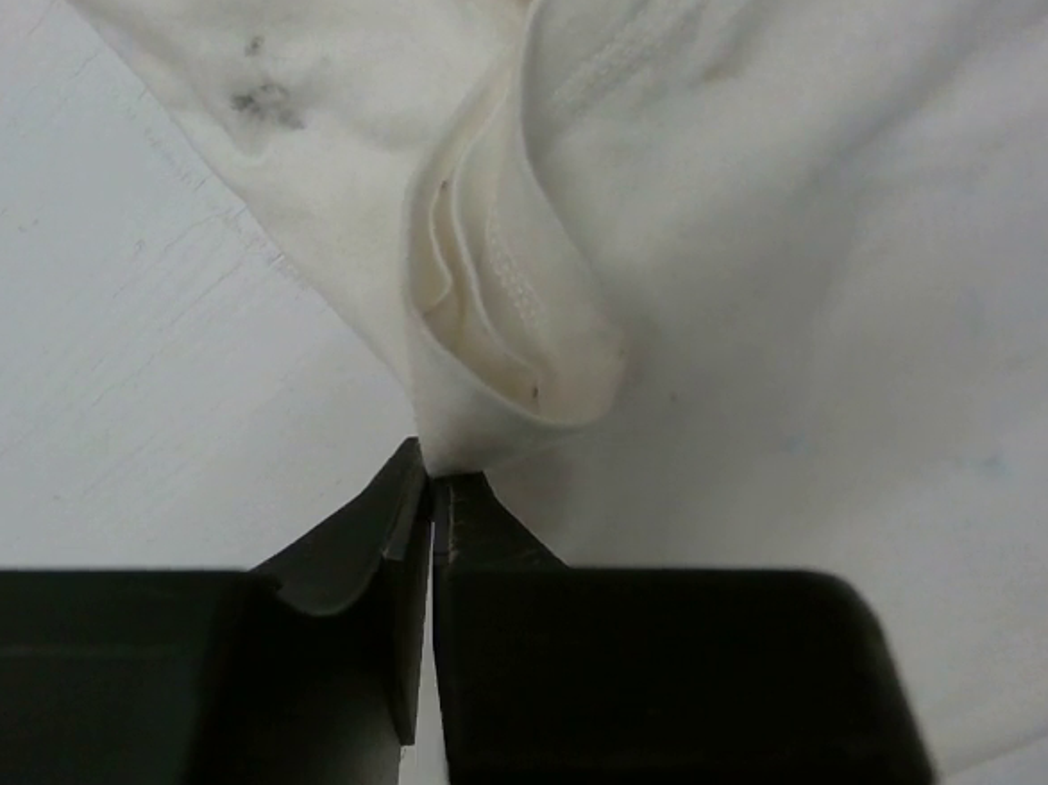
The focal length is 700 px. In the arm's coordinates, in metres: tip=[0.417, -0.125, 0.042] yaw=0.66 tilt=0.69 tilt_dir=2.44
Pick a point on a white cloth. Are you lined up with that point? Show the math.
White cloth: pixel (680, 227)
Spot straight below the gripper: (461, 421)
Error right in the image: about 0.047 m
Error up in the image: about 0.048 m
Image right, in the arm's axes = (cos(yaw), sin(yaw)) = (cos(0.66), sin(0.66)) = (0.790, 0.613)
Image up, in the arm's axes = (-sin(yaw), cos(yaw)) = (-0.613, 0.790)
Move = error right * image right + error up * image up = 0.047 * (0.790, 0.613) + 0.048 * (-0.613, 0.790) = (0.008, 0.067) m
Goal = tip + move = (0.417, -0.125) + (0.008, 0.067) = (0.425, -0.058) m
Distance to move = sqrt(0.008^2 + 0.067^2) = 0.067 m
Lined up (within 0.02 m)? 0.067 >= 0.02, so no
